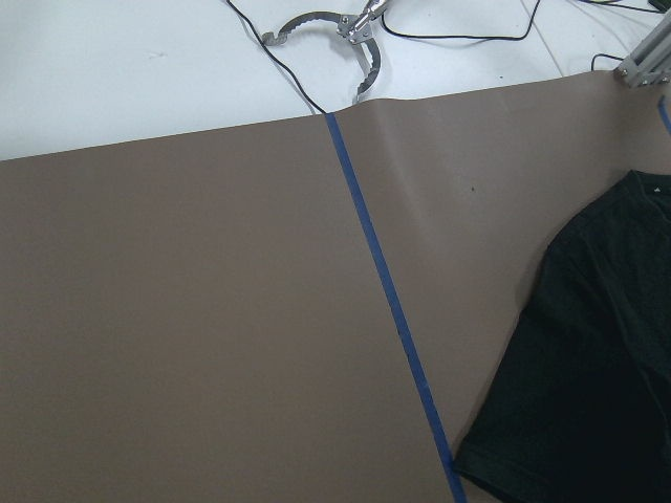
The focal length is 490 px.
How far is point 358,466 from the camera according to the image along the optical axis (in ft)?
1.252

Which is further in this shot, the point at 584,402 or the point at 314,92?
the point at 314,92

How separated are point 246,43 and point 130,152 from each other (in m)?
0.282

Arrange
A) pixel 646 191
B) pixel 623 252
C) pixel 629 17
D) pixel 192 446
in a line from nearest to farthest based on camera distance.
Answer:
1. pixel 192 446
2. pixel 623 252
3. pixel 646 191
4. pixel 629 17

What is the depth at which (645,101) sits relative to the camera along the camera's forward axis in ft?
1.907

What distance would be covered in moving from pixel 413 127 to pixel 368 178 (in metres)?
0.083

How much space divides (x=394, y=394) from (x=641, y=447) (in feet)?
0.733

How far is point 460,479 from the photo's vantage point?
0.391 meters

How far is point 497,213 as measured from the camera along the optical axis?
49.1 cm

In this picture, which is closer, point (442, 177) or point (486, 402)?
point (486, 402)

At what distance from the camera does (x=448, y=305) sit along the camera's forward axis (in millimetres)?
445

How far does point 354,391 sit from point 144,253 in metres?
0.213

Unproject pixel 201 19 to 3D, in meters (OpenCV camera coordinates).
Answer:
(-0.179, -0.313, 0.649)

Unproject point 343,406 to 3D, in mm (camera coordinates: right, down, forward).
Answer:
(6, 123, 396)

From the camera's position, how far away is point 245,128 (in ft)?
1.565

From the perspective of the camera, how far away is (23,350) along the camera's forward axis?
0.374 metres

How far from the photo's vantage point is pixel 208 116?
596mm

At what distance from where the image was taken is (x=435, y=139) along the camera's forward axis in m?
0.511

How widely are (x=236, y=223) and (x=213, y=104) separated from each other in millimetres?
237

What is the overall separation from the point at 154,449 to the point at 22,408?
0.102 m

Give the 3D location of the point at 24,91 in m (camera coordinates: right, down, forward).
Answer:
(-0.363, -0.190, 0.566)

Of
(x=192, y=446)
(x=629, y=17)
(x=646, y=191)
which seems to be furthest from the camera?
(x=629, y=17)

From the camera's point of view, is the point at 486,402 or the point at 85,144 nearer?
the point at 486,402
